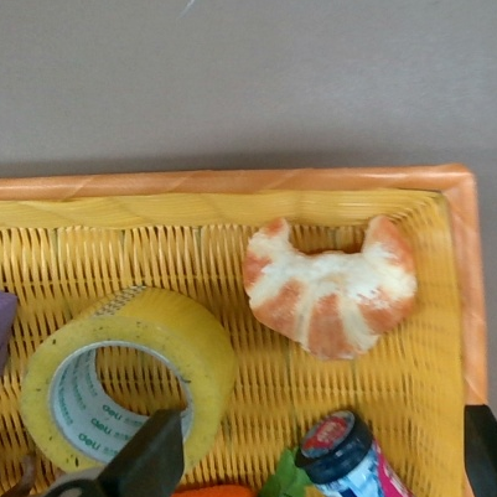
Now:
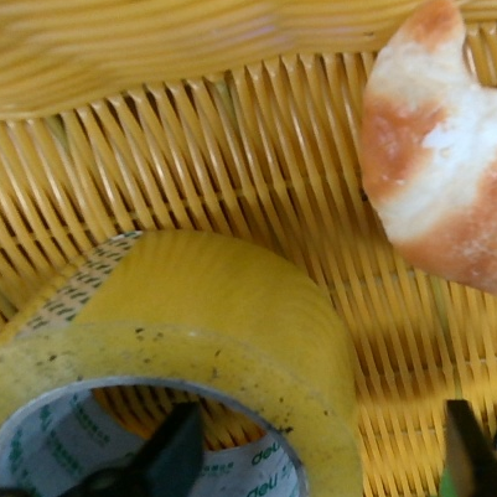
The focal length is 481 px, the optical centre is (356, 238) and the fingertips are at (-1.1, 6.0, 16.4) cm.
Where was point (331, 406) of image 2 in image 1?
[209, 373]
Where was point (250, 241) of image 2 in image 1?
[196, 300]
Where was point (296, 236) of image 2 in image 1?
[218, 302]
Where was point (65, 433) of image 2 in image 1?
[80, 381]
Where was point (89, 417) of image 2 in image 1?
[91, 379]
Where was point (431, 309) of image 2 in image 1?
[281, 354]
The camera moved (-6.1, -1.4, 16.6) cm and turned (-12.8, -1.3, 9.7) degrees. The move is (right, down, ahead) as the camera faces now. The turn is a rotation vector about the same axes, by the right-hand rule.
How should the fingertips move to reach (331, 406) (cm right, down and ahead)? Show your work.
Match in image 1: (209, 373)
Lens distortion: small
Corrected for the turn = (209, 373) rotated by (12.8, 1.3, -9.7) degrees = (241, 283)
Disparity in y = 283 - 406 = -123 px
Pixels from centre = 283 - 238 = 45 px
Depth = (focal length · move down - pixels from centre · move ahead) / disparity = (481 · (-1.4) - 45 · 16.6) / (-123) = (-673.4 - 747) / (-123) = -1420.4 / (-123) = 11.5 cm
Right of the camera = (x - centre x) · depth / focal length = (331 - 356) · 11.5 / 481 = -0.6 cm
Down from the camera = (y - centre y) · depth / focal length = (406 - 238) · 11.5 / 481 = 4.0 cm
From the fingertips = (right, down, depth) - fingertips = (-0.6, 4.0, 11.5) - (-1.1, 6.0, 16.4) = (0.5, -2.0, -4.9) cm
Between the fingers? no
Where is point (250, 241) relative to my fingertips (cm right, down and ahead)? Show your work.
Match in image 1: (196, 300)
Lens distortion: small
Corrected for the turn = (196, 300) rotated by (12.8, 1.3, -9.7) degrees = (213, 217)
Disparity in x = 213 - 250 = -37 px
Pixels from centre = 213 - 356 = -143 px
Depth = (focal length · move right - pixels from centre · move ahead) / disparity = (481 · (-6.1) - (-143) · 16.6) / (-37) = (-2934.1 - (-2373.8)) / (-37) = -560.3 / (-37) = 15.1 cm
Right of the camera = (x - centre x) · depth / focal length = (250 - 356) · 15.1 / 481 = -3.3 cm
Down from the camera = (y - centre y) · depth / focal length = (241 - 238) · 15.1 / 481 = 0.1 cm
From the fingertips = (right, down, depth) - fingertips = (-3.3, 0.1, 15.1) - (-1.1, 6.0, 16.4) = (-2.2, -5.9, -1.3) cm
Between the fingers? no
